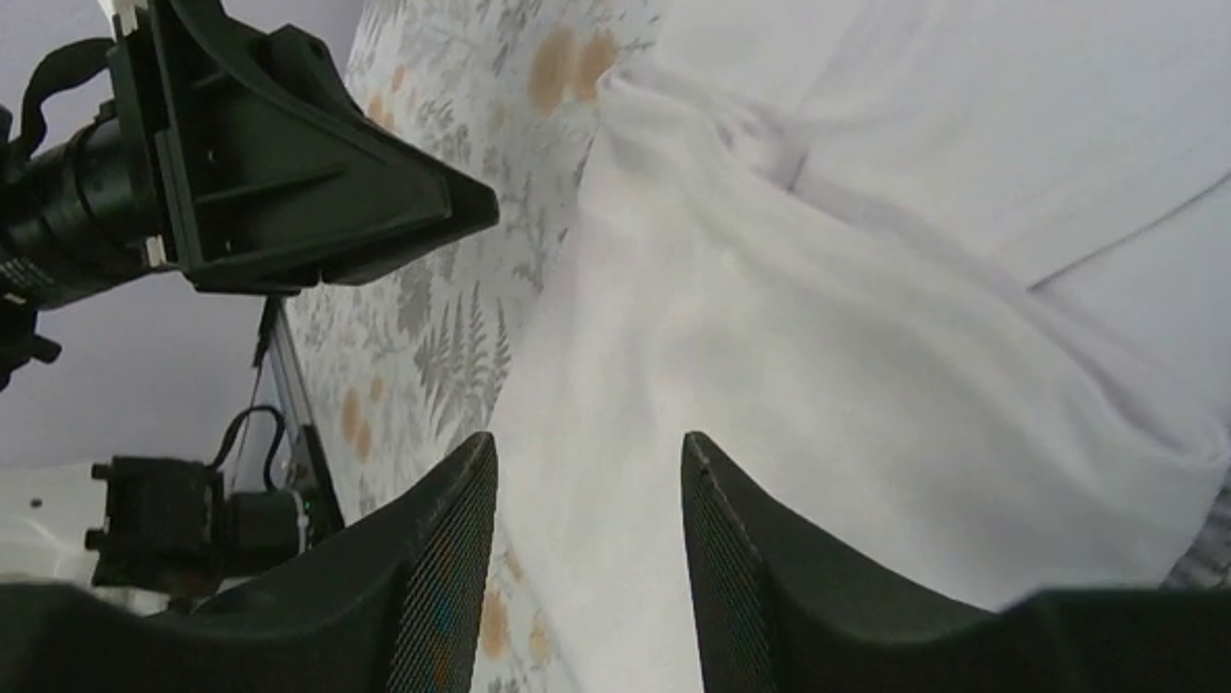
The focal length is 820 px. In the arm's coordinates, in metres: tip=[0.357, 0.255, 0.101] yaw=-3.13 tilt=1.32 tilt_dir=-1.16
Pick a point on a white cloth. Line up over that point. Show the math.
White cloth: pixel (964, 430)
Going straight down, the gripper lands at: (906, 473)
Gap right in the image ≈ 0.016 m
Gap up in the image ≈ 0.009 m
Image right, in the arm's axes = (cos(yaw), sin(yaw)) = (cos(-3.13), sin(-3.13)) = (-1.000, -0.012)
Image up, in the arm's axes = (-sin(yaw), cos(yaw)) = (0.012, -1.000)
Move = gap right × image right + gap up × image up = 0.016 × (-1.000, -0.012) + 0.009 × (0.012, -1.000) = (-0.016, -0.009) m
New position = tip + move = (0.357, 0.255) + (-0.016, -0.009) = (0.341, 0.246) m
Length of the move = √((-0.016)² + (-0.009)²) = 0.018 m
Lined up before the move (within 0.02 m)? 0.018 < 0.02, so yes
